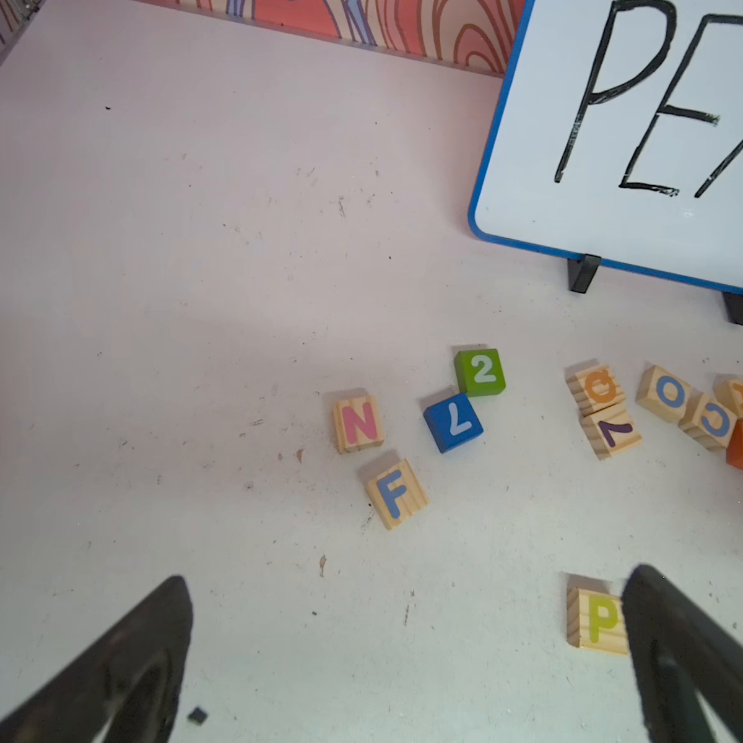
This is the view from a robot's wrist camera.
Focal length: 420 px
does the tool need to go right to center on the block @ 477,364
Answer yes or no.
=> yes
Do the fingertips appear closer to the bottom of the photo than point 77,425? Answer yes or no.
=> yes
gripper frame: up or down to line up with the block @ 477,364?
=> down
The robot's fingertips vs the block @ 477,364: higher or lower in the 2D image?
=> lower
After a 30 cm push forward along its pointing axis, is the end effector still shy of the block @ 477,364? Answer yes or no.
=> no
